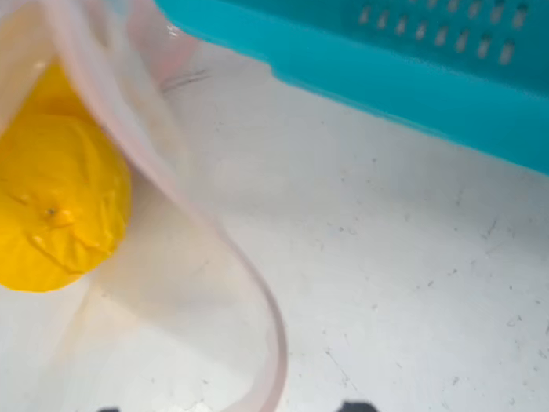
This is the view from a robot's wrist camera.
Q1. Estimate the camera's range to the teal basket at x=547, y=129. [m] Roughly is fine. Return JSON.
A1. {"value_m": 0.13}

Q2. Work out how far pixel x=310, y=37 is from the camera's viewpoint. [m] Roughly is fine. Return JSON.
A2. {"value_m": 0.15}

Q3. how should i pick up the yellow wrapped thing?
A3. grip it gently so the wrapping doesn't tear

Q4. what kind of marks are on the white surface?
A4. it has small dark scuffs and scratches scattered across it.

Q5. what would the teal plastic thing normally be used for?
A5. it's normally used for holding and carrying or storing things.

